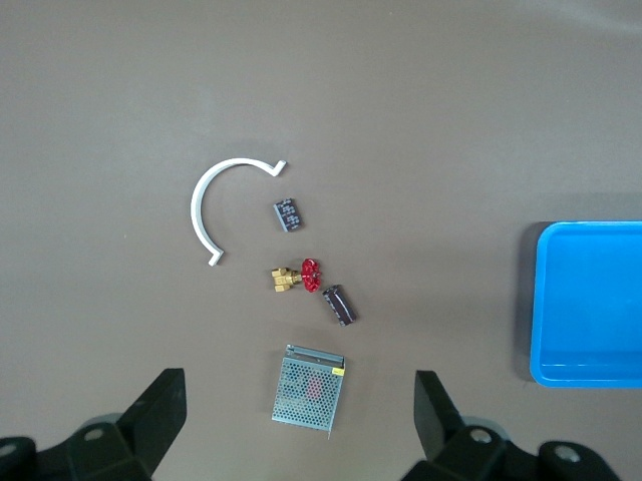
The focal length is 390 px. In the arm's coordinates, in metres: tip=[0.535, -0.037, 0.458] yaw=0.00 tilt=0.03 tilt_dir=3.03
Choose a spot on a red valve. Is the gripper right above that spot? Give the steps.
Red valve: at (311, 275)
Going straight down, the gripper lands at: (326, 258)
Offset right in the picture ≈ -0.021 m
Offset up in the picture ≈ -0.019 m
Picture right, in the arm's axes = (cos(yaw), sin(yaw)) = (cos(0.00), sin(0.00)) = (1.000, 0.000)
Picture up, in the arm's axes = (-sin(yaw), cos(yaw)) = (0.000, 1.000)
Move = offset right · picture right + offset up · picture up = -0.021 · (1.000, 0.000) + (-0.019) · (0.000, 1.000) = (-0.021, -0.019) m
New position = tip + move = (0.535, -0.037) + (-0.021, -0.019) = (0.514, -0.056) m
Distance to move = √((-0.021)² + (-0.019)²) = 0.028 m
Lined up (within 0.02 m)? 0.028 ≥ 0.02, so no
